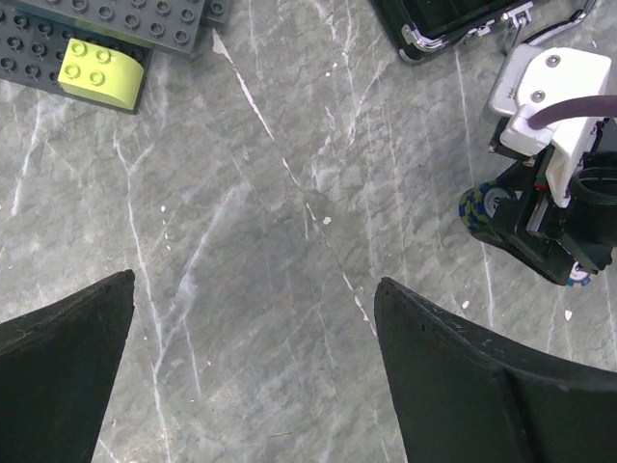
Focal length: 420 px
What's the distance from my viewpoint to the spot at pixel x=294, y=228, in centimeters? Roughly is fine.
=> 33 cm.
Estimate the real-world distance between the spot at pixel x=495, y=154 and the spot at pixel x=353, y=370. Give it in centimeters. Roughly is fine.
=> About 23 cm.
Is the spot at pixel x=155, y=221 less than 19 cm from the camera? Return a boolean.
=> False
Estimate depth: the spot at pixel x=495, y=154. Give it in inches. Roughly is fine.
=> Approximately 15 in.
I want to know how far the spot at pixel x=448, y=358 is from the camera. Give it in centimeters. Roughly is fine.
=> The spot at pixel x=448, y=358 sits about 9 cm away.
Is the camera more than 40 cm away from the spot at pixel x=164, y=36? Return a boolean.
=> False
